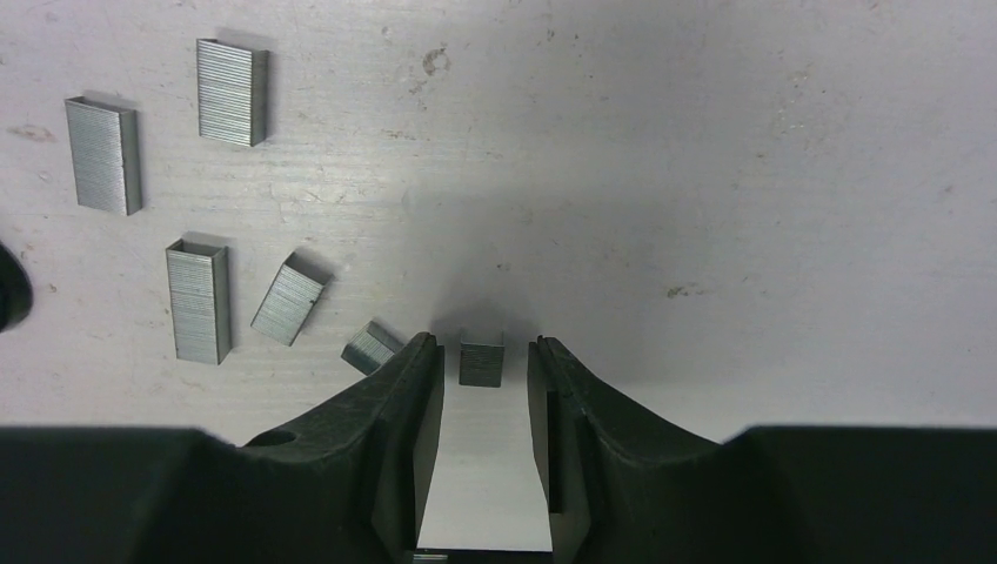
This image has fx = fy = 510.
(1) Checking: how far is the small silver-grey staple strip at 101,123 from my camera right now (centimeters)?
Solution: Somewhere near 11.9 centimetres.
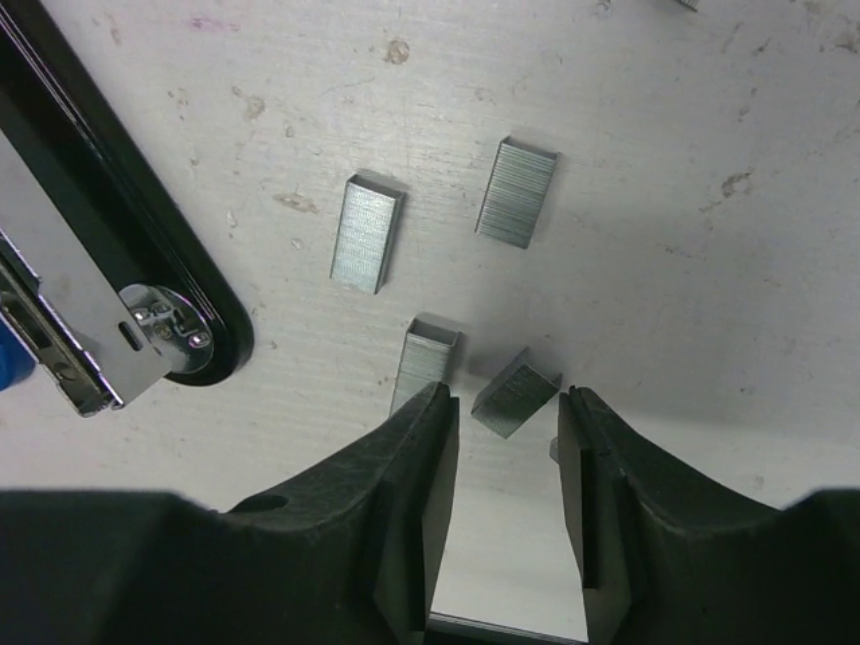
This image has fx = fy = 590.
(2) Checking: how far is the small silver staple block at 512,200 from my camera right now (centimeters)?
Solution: Somewhere near 12.7 centimetres.
